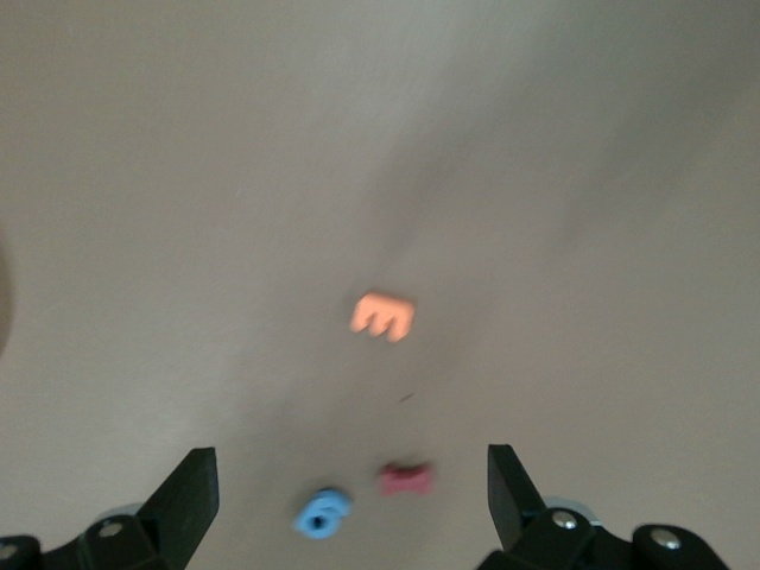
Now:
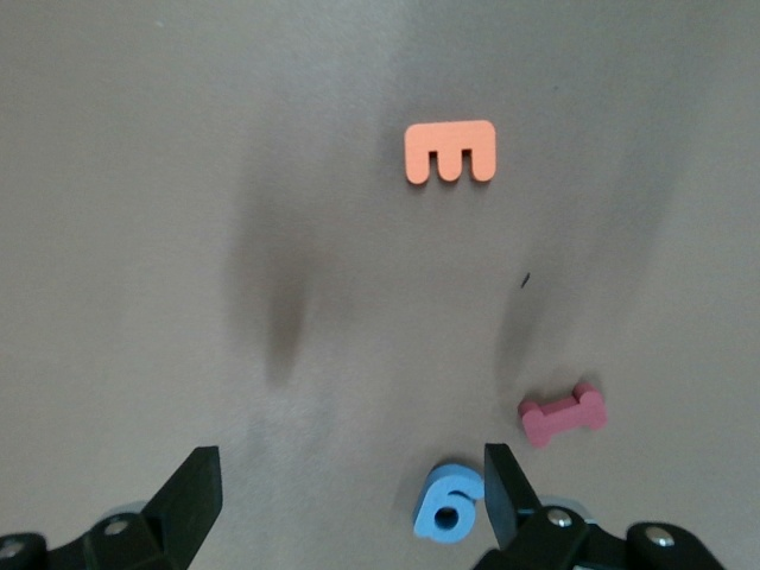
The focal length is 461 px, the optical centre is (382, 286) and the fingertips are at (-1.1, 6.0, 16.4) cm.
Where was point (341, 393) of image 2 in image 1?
[275, 432]
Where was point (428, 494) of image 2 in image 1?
[310, 506]
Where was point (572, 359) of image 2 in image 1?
[423, 450]
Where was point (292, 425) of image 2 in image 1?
[240, 442]
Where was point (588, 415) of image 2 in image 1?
[422, 485]
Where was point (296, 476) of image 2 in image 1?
[231, 474]
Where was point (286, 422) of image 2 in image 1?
[237, 438]
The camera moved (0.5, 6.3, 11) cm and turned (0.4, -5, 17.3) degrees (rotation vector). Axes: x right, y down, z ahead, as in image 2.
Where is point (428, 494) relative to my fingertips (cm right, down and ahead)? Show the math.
Match in image 1: (310, 506)
Lens distortion: small
With the camera's turn undone = (310, 506) rotated by (-0.4, 5, -17.3) degrees = (419, 515)
Shift in y = 515 - 494 = 21 px
Pixels from centre = 515 - 286 = 229 px
Depth = (focal length * move down - pixels from centre * move ahead) / shift = (461 * 6.3 - 229 * 11) / 21 = (2904.3 - 2519) / 21 = 385.3 / 21 = 18.3 cm
Right of the camera = (x - centre x) * depth / focal length = (428 - 382) * 18.3 / 461 = 1.8 cm
Down from the camera = (y - centre y) * depth / focal length = (494 - 286) * 18.3 / 461 = 8.3 cm
Offset = (right, down, depth) - fingertips = (1.8, 8.3, 18.3) - (-1.1, 6.0, 16.4) = (2.9, 2.3, 1.9) cm
Between the fingers? no
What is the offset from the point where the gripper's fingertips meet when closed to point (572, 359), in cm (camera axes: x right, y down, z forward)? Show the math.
Match in image 1: (423, 450)
Lens distortion: small
With the camera's turn undone = (423, 450) rotated by (-0.4, 5, -17.3) degrees = (512, 430)
Shift in y = 430 - 359 = 71 px
Pixels from centre = 430 - 286 = 144 px
Depth = (focal length * move down - pixels from centre * move ahead) / shift = (461 * 6.3 - 144 * 11) / 71 = (2904.3 - 1584) / 71 = 1320.3 / 71 = 18.6 cm
Right of the camera = (x - centre x) * depth / focal length = (572 - 382) * 18.6 / 461 = 7.7 cm
Down from the camera = (y - centre y) * depth / focal length = (359 - 286) * 18.6 / 461 = 2.9 cm
Offset = (right, down, depth) - fingertips = (7.7, 2.9, 18.6) - (-1.1, 6.0, 16.4) = (8.8, -3.1, 2.2) cm
Between the fingers? no
